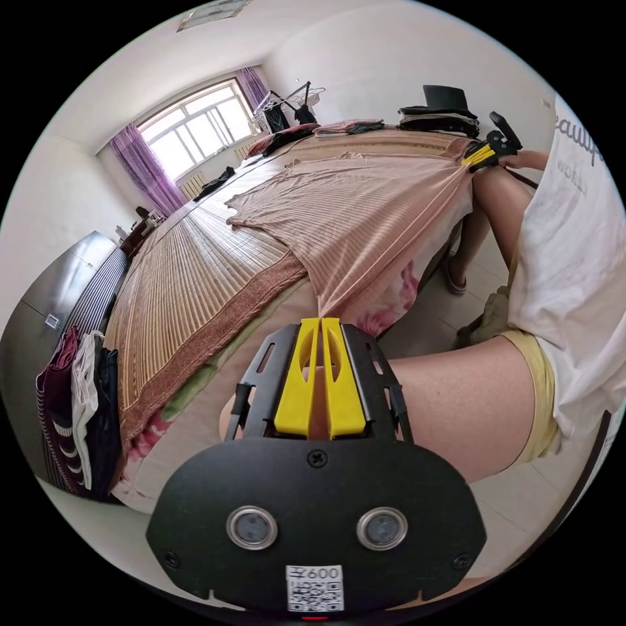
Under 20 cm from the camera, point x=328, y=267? no
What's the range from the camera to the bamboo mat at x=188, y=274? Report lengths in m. Estimated at 0.426 m.
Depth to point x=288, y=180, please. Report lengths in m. Maybe 0.573 m.
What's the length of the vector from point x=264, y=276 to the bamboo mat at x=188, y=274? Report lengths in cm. Somewhere around 29.9 cm.
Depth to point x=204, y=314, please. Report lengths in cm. Somewhere near 30.2 cm.
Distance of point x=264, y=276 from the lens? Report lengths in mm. I'd say 294 mm.
